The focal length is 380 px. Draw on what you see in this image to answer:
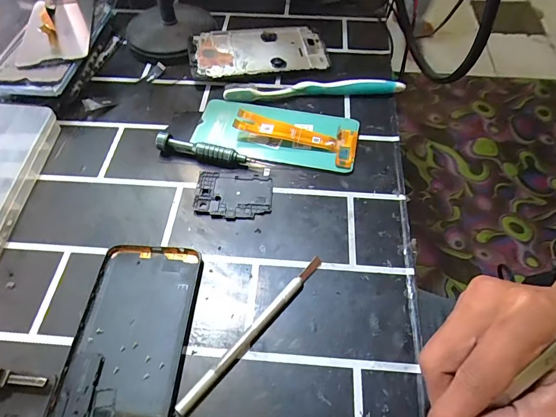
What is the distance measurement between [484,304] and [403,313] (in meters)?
0.08

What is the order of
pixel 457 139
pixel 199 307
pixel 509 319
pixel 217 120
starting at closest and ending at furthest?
pixel 509 319 → pixel 199 307 → pixel 217 120 → pixel 457 139

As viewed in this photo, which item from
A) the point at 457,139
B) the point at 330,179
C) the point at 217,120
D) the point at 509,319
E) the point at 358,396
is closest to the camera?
the point at 509,319

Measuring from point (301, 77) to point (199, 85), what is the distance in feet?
0.36

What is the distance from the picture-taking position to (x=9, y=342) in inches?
10.48

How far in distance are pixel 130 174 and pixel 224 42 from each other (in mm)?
189

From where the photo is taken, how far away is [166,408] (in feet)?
0.79

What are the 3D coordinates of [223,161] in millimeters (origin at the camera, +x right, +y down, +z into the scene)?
(-49, -43, 348)

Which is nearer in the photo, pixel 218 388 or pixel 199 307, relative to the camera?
pixel 218 388

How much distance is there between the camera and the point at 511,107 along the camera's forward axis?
5.170ft

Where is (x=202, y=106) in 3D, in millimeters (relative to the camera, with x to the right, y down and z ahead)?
(-78, -106, 396)

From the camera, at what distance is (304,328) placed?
26.9cm

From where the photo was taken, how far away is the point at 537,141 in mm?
1463

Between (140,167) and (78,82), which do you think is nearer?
(140,167)

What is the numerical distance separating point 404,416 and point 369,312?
0.07m

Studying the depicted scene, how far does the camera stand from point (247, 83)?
40.6 cm

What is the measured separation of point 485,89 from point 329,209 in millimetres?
1623

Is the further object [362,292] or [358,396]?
[362,292]

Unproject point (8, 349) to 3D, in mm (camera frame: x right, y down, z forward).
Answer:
(-186, 97, 263)

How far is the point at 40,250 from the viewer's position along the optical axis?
0.31m

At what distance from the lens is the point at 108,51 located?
443mm

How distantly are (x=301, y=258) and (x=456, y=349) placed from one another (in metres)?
0.13

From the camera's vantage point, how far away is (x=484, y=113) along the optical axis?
1548 millimetres
